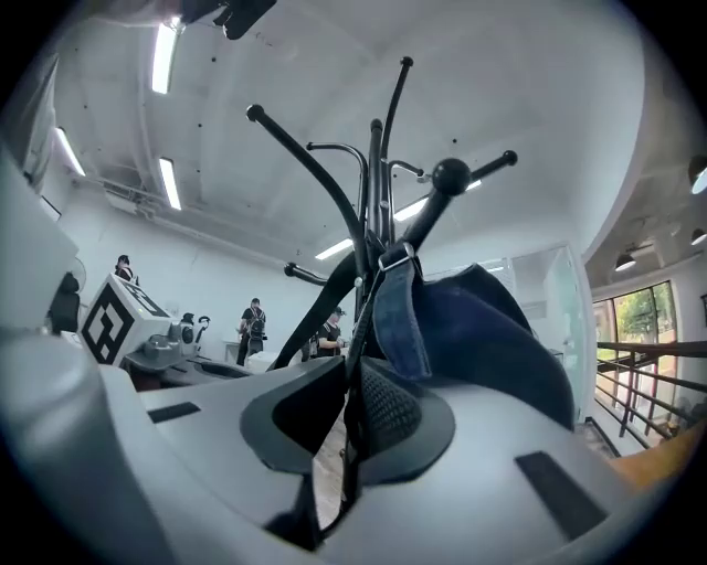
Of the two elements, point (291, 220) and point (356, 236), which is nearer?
point (356, 236)

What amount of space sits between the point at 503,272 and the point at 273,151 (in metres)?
4.152

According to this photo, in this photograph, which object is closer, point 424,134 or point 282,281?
point 424,134

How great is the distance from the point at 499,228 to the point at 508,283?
92.4 cm

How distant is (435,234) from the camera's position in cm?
308.8

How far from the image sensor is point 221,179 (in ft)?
8.337

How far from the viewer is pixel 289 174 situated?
267.4 centimetres

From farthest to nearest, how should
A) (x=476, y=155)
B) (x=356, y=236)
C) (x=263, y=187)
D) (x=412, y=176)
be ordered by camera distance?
(x=263, y=187), (x=412, y=176), (x=476, y=155), (x=356, y=236)

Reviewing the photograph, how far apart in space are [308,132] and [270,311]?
3958mm

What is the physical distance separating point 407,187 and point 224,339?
194.45 inches

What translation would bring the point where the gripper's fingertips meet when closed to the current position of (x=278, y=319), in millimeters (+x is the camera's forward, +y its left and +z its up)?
(4032, 1987, -1029)

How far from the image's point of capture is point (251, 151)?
2124 mm

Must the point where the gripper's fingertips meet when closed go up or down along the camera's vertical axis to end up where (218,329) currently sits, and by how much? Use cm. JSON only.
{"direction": "down", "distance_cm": 109.5}

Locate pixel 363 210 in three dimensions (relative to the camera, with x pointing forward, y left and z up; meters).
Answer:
(0.189, -0.012, 0.082)

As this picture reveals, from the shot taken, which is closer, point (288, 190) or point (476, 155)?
point (476, 155)

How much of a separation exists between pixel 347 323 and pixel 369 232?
450.8 cm

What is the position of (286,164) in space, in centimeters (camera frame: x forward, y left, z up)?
(247.1, 118.0, 199.8)

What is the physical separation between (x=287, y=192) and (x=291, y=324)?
333.0 centimetres

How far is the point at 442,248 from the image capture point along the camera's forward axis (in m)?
2.991

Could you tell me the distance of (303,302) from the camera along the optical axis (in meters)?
4.725

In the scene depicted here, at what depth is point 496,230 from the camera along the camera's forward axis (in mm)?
2239

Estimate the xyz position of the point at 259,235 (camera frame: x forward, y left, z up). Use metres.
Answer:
(3.796, 2.390, 1.089)

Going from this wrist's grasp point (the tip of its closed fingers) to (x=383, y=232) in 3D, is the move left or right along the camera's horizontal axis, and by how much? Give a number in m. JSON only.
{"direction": "right", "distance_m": 0.036}

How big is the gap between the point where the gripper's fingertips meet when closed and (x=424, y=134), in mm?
2835

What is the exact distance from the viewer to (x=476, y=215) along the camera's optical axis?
2473mm

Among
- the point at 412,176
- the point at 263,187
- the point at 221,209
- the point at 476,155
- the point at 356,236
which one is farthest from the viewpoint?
the point at 221,209

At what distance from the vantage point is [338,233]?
4.214 m
